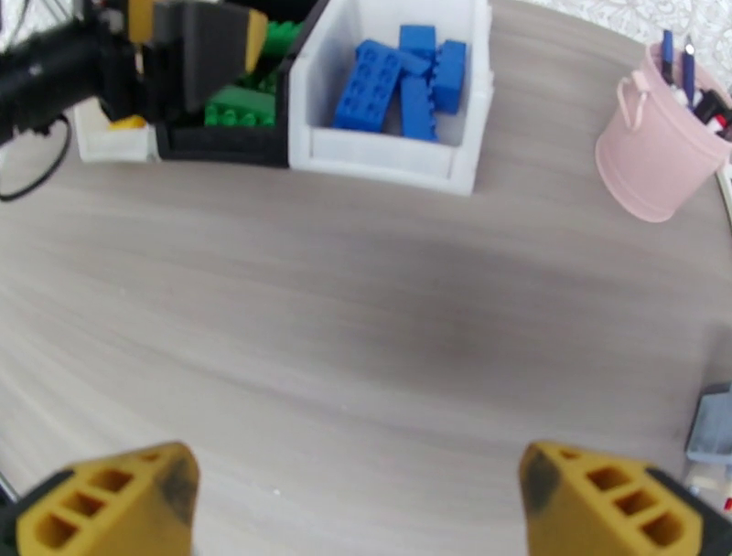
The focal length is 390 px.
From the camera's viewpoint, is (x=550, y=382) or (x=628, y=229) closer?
(x=550, y=382)

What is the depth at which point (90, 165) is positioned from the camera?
0.321m

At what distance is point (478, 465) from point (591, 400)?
3.36 inches

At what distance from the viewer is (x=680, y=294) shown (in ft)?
0.697

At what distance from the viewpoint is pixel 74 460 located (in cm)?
22.6

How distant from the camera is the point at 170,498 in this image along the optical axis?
7.3 cm

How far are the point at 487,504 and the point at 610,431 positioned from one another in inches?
3.75

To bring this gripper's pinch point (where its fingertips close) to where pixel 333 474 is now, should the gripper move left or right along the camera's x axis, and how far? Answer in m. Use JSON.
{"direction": "left", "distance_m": 0.020}

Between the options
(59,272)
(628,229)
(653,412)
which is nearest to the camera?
(653,412)

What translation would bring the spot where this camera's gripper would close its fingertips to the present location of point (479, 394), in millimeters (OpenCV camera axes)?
(68, 19, 126)

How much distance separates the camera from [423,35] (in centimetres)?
26.6

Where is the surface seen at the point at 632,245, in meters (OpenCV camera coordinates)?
(0.202, -0.026, 0.229)

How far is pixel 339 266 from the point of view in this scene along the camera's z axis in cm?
25.0

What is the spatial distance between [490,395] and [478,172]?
0.154 meters

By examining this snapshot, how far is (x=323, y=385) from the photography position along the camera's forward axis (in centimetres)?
22.8

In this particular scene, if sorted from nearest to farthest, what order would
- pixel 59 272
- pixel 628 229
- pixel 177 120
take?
pixel 628 229, pixel 177 120, pixel 59 272

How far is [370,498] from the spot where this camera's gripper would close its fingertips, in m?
0.141

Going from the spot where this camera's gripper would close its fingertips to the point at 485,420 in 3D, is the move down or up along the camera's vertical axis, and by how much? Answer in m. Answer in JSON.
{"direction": "down", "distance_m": 0.035}

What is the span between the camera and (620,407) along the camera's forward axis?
198 mm

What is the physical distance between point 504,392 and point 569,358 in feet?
0.163

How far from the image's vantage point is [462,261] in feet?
0.792

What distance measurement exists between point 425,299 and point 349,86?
0.153 meters

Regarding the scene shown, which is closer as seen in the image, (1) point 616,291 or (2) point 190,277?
(1) point 616,291

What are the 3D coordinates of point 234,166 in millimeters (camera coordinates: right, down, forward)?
(-102, -91, 286)

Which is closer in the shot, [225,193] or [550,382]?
[550,382]

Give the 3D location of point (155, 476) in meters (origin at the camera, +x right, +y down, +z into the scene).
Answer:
(-0.048, 0.045, 0.069)

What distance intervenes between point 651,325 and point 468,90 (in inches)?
8.63
